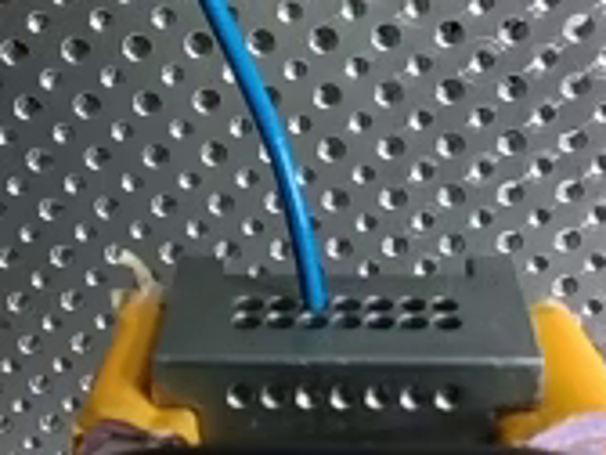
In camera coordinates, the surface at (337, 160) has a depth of 14.4 inches.
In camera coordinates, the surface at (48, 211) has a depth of 15.2 inches.
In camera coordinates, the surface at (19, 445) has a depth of 17.6 inches.
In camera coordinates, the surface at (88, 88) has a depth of 14.0 inches.
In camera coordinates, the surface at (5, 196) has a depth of 15.0 inches.
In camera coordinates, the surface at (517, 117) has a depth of 13.9 inches.
